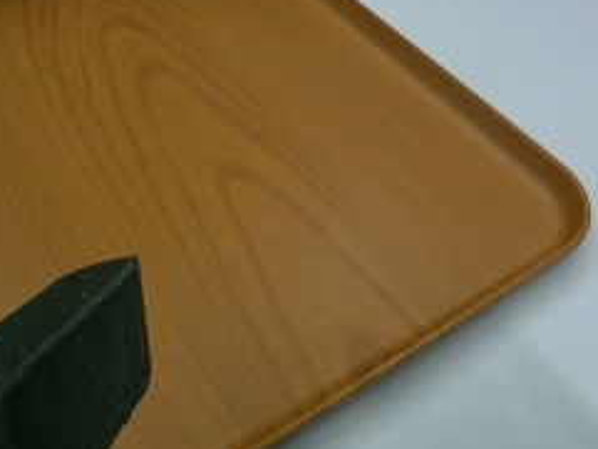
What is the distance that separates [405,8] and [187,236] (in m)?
0.22

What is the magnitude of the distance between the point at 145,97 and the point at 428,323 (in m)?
0.17

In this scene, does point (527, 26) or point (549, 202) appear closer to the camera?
point (549, 202)

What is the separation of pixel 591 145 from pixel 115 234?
224 mm

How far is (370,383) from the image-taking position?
0.17 meters

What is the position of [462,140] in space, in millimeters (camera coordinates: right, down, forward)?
(78, -40, 253)

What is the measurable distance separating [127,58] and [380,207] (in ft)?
0.53

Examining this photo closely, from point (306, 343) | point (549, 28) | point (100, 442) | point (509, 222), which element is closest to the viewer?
point (100, 442)

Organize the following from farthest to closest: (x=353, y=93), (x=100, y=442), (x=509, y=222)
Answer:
(x=353, y=93)
(x=509, y=222)
(x=100, y=442)

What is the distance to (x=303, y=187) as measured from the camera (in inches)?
9.17

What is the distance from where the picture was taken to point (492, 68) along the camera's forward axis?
297 millimetres

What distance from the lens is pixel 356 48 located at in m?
0.30

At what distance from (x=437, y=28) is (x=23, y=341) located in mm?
310

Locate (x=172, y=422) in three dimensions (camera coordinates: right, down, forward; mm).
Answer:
(-39, 62, 169)

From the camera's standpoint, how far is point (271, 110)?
266 mm

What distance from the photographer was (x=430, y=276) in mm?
204

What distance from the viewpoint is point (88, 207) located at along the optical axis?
0.23 meters

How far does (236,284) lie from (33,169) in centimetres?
10.6

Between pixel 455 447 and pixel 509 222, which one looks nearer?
pixel 455 447

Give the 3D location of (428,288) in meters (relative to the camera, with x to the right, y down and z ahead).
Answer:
(0.049, 0.024, 0.200)

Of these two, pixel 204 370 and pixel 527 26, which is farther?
pixel 527 26

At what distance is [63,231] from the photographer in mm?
217

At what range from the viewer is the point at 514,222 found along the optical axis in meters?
0.22
